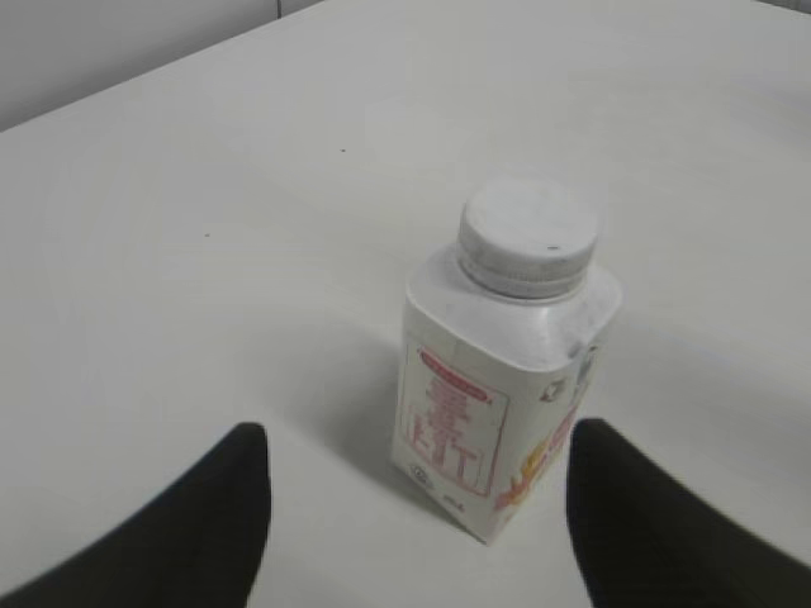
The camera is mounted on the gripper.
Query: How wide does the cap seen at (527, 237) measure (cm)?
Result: around 3.4 cm
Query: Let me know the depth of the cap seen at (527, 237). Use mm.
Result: around 158 mm
